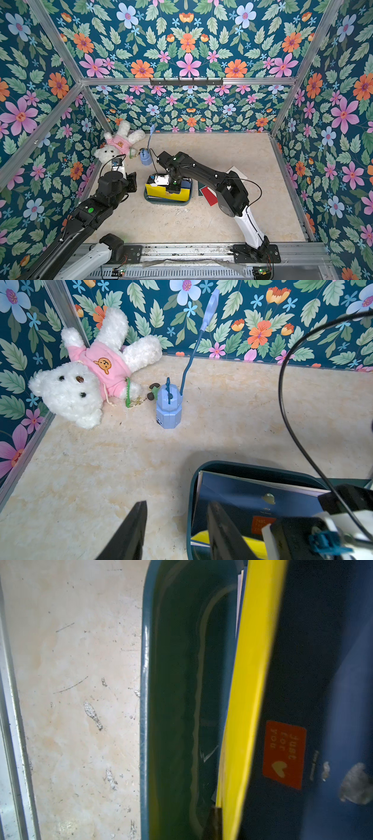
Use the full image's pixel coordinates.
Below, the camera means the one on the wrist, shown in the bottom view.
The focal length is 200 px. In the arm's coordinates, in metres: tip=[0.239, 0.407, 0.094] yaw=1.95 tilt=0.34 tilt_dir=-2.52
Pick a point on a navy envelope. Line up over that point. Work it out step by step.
Navy envelope: pixel (355, 685)
Where the gripper would land: (224, 753)
Gap right in the picture ≈ 0.067 m
Gap up in the picture ≈ 0.060 m
Picture right, in the arm's axes = (cos(yaw), sin(yaw)) = (cos(1.95), sin(1.95)) = (-0.370, 0.929)
Picture up, in the arm's axes = (-sin(yaw), cos(yaw)) = (-0.929, -0.370)
Move = gap right * picture right + gap up * picture up = 0.067 * (-0.370, 0.929) + 0.060 * (-0.929, -0.370) = (-0.081, 0.040) m
New position = tip + move = (0.239, 0.407) + (-0.081, 0.040) = (0.158, 0.447) m
Length of the move = sqrt((-0.081)^2 + 0.040^2) = 0.090 m
Lined up already (within 0.02 m)? 0.090 >= 0.02, so no
